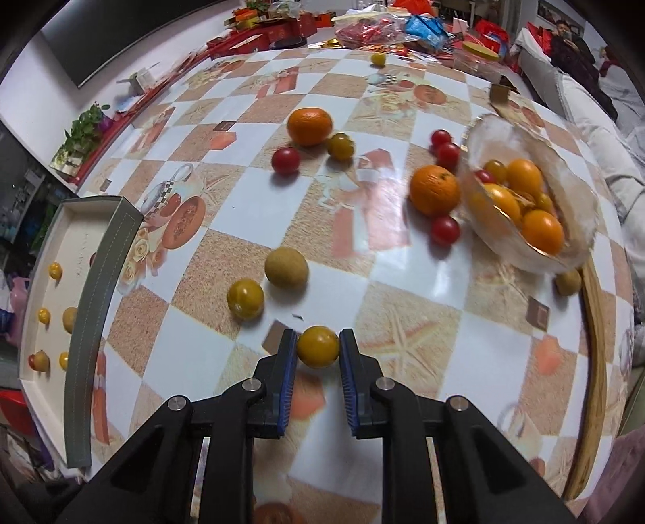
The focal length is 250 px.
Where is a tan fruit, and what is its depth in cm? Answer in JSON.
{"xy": [286, 267], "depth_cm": 13.7}
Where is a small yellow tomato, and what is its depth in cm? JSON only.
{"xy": [318, 346], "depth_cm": 11.1}
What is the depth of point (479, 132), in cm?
13.2
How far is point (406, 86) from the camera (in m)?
0.22
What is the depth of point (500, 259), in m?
0.14
